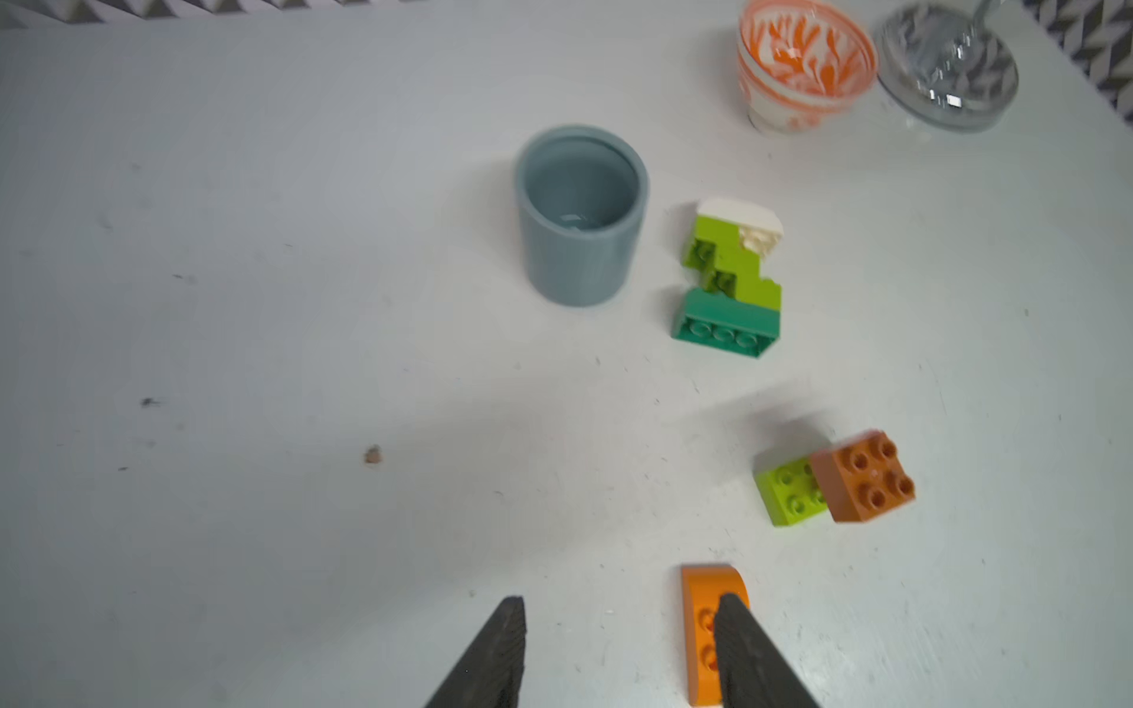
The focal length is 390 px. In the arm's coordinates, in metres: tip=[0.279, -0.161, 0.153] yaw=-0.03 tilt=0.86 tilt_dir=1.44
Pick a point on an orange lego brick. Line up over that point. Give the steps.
Orange lego brick: at (867, 485)
Spot straight below the gripper: (573, 576)
Offset right in the picture ≈ 0.129 m
Offset up in the picture ≈ 0.039 m
Picture right, in the arm's axes = (cos(yaw), sin(yaw)) = (cos(-0.03), sin(-0.03)) = (1.000, -0.030)
Picture up, in the arm's axes = (-sin(yaw), cos(yaw)) = (0.030, 1.000)
Move = offset right × picture right + offset up × picture up = 0.129 × (1.000, -0.030) + 0.039 × (0.030, 1.000) = (0.130, 0.035) m
Goal = tip + move = (0.279, -0.161) + (0.130, 0.035) = (0.409, -0.126) m
Length of the move = √(0.130² + 0.035²) = 0.135 m
Lined up before the move (within 0.02 m)? 0.135 ≥ 0.02, so no
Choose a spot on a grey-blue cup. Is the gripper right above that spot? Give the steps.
Grey-blue cup: at (580, 173)
Spot straight below the gripper: (573, 576)
Offset right in the picture ≈ -0.004 m
Offset up in the picture ≈ 0.219 m
Picture right, in the arm's axes = (cos(yaw), sin(yaw)) = (cos(-0.03), sin(-0.03)) = (1.000, -0.030)
Picture up, in the arm's axes = (-sin(yaw), cos(yaw)) = (0.030, 1.000)
Move = offset right × picture right + offset up × picture up = -0.004 × (1.000, -0.030) + 0.219 × (0.030, 1.000) = (0.003, 0.219) m
Goal = tip + move = (0.279, -0.161) + (0.003, 0.219) = (0.282, 0.058) m
Length of the move = √(0.003² + 0.219²) = 0.219 m
Lined up (within 0.02 m)? 0.219 ≥ 0.02, so no
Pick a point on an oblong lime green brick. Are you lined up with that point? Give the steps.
Oblong lime green brick: at (792, 497)
Spot straight below the gripper: (573, 576)
Offset right in the picture ≈ 0.126 m
Offset up in the picture ≈ 0.040 m
Picture right, in the arm's axes = (cos(yaw), sin(yaw)) = (cos(-0.03), sin(-0.03)) = (1.000, -0.030)
Picture up, in the arm's axes = (-sin(yaw), cos(yaw)) = (0.030, 1.000)
Move = offset right × picture right + offset up × picture up = 0.126 × (1.000, -0.030) + 0.040 × (0.030, 1.000) = (0.127, 0.036) m
Goal = tip + move = (0.279, -0.161) + (0.127, 0.036) = (0.406, -0.125) m
Length of the move = √(0.127² + 0.036²) = 0.132 m
Lined up (within 0.02 m)? 0.132 ≥ 0.02, so no
